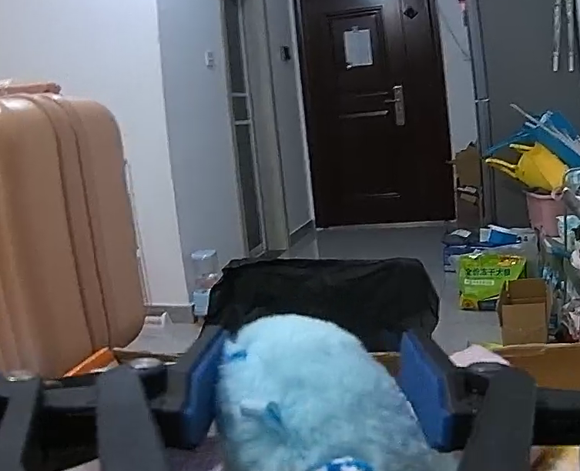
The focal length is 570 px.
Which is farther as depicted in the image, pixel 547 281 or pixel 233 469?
pixel 547 281

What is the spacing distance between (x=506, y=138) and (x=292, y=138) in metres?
2.091

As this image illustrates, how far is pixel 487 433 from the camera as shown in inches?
2.88

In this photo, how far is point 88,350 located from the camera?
412 millimetres

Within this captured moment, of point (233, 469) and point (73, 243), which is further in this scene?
point (73, 243)

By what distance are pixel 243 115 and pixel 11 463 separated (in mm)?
3765

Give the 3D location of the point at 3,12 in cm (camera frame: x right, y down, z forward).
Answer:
(-163.8, -123.2, 277.8)

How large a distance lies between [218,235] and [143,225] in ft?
1.677

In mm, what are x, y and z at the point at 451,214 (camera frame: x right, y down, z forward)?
(1316, -166, 4553)

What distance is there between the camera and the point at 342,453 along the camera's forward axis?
104 millimetres

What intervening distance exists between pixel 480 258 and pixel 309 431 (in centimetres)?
247.9

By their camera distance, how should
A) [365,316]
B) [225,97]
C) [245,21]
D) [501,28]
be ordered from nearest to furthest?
[365,316]
[501,28]
[225,97]
[245,21]

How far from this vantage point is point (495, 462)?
0.217ft

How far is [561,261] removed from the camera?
6.633ft

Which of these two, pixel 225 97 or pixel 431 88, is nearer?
pixel 225 97

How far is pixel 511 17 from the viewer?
2.510m

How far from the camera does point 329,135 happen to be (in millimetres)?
4703

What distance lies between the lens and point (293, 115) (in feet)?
14.625

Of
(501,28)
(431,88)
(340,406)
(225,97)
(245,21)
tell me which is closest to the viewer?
(340,406)

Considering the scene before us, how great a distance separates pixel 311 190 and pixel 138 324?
173.25 inches

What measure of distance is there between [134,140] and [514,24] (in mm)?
1942

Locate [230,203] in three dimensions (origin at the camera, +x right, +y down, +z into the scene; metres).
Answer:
(-0.349, -0.186, 3.367)

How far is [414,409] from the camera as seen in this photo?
0.110 meters
